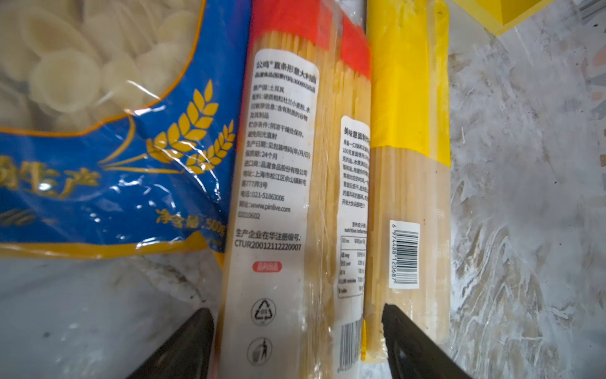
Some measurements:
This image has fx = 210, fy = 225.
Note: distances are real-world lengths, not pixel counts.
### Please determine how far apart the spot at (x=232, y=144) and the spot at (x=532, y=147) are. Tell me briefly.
Estimated: 41.1 cm.

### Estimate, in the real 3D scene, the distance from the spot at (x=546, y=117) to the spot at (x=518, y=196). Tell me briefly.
Roughly 16.9 cm.

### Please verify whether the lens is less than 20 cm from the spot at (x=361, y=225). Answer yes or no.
yes

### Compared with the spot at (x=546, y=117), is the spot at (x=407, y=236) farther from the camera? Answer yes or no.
no

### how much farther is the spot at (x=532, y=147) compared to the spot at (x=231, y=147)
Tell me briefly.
The spot at (x=532, y=147) sits 19.4 cm further back.

